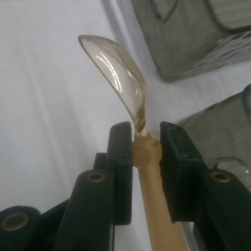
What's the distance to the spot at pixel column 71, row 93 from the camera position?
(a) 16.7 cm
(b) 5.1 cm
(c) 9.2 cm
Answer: (a) 16.7 cm
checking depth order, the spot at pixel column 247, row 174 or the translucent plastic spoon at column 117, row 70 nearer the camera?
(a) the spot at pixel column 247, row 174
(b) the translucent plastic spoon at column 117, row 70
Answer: (b) the translucent plastic spoon at column 117, row 70
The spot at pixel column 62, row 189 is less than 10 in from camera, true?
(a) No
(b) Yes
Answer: (b) Yes
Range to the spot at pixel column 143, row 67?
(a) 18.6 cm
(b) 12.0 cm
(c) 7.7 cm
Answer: (a) 18.6 cm
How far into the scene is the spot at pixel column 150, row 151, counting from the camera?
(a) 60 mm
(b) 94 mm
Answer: (b) 94 mm
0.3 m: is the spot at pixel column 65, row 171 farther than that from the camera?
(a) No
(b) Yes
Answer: (a) No
